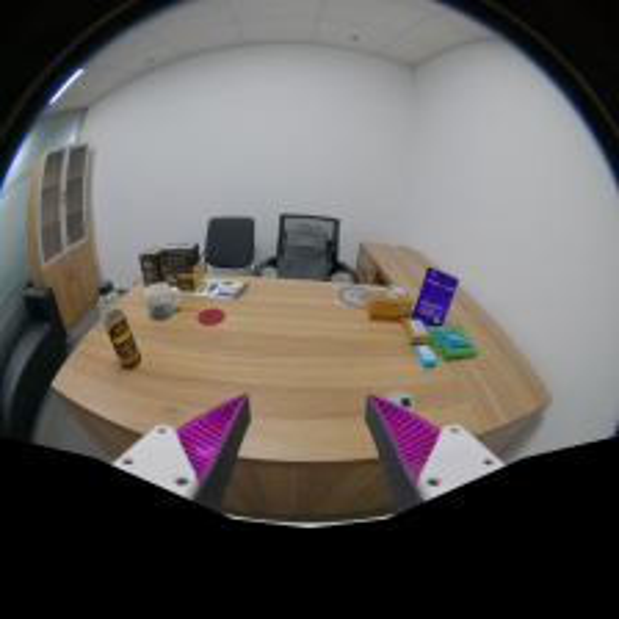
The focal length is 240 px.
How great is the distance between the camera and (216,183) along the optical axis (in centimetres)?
169.1

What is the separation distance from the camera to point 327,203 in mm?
1829

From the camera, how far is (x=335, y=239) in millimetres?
1628

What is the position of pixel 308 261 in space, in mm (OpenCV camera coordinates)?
(-19, -303, 1539)

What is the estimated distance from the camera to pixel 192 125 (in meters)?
1.380

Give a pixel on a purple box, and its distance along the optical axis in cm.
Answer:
[435, 291], 75.7 cm

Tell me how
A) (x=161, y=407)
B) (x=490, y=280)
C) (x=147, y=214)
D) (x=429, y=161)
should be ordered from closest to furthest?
(x=161, y=407) → (x=490, y=280) → (x=429, y=161) → (x=147, y=214)

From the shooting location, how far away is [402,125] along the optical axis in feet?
4.834

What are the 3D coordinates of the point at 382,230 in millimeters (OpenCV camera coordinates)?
(620, -670, 1954)

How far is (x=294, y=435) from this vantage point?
41.3 centimetres

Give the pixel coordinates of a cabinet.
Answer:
(67, 211)

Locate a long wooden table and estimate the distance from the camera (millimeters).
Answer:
[291,360], 595 millimeters

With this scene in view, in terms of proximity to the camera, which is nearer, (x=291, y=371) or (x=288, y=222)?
(x=291, y=371)

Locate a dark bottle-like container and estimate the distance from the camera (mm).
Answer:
(122, 344), 438 mm

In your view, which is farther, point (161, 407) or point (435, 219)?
point (435, 219)

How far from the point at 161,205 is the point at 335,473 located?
90.60 inches

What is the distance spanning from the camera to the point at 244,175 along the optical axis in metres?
1.676

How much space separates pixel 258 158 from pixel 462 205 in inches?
59.80

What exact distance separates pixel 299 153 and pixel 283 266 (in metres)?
0.953

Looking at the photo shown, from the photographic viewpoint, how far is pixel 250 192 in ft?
5.754

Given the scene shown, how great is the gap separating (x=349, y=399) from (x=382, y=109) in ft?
6.946
